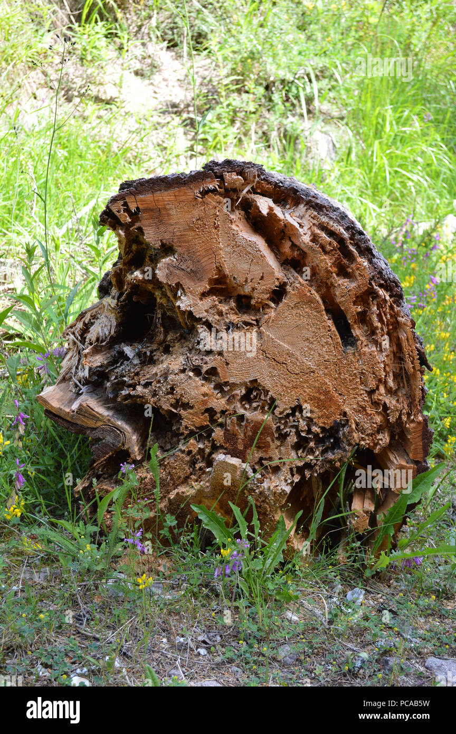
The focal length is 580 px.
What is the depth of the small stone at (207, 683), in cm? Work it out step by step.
Edge pixels: (193, 683), (222, 683)
Real span: about 9.4 cm
Span in the image = 222 - 193 = 29 px
Depth = focal length * real span / span in the image = 580 * 9.4 / 29 = 188.0 cm
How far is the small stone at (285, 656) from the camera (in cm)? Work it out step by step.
Edge pixels: (279, 647), (293, 662)
Real span: about 7.3 cm
Span in the image = sqrt((293 - 279)^2 + (662 - 647)^2) = 21 px
Depth = focal length * real span / span in the image = 580 * 7.3 / 21 = 201.6 cm
